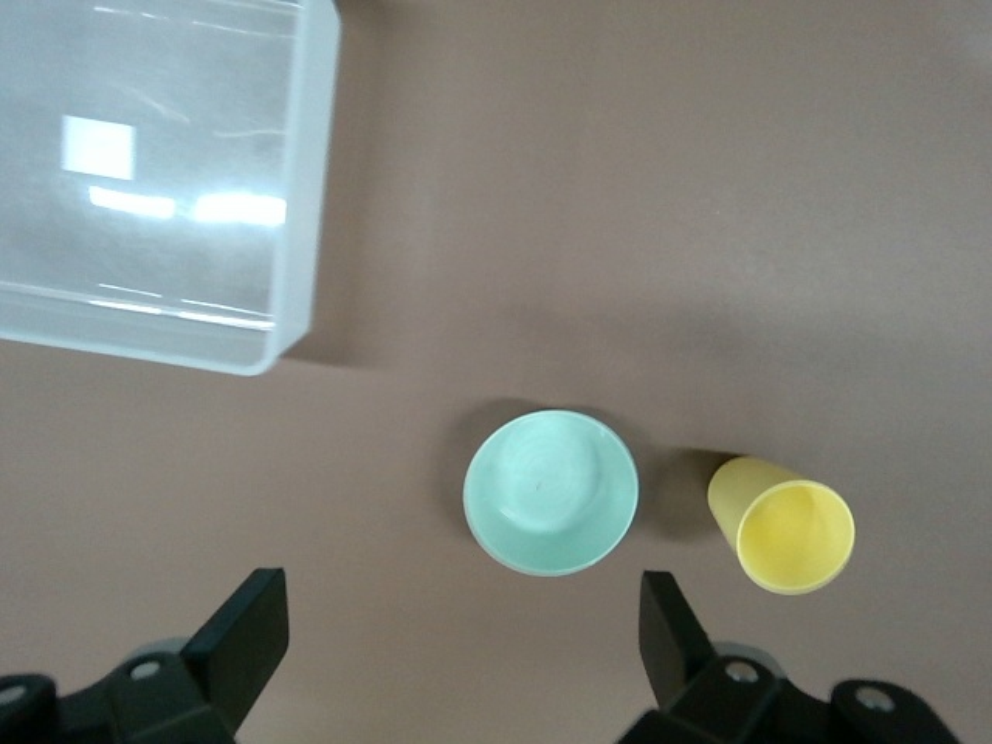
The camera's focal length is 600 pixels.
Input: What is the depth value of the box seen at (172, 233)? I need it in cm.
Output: Roughly 41.7 centimetres
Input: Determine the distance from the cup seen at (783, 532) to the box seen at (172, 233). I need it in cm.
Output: Roughly 47.4 centimetres
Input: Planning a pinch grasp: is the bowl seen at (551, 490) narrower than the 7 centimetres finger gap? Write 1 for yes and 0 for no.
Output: 0
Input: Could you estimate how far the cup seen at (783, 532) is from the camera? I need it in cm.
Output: Roughly 41.4 centimetres
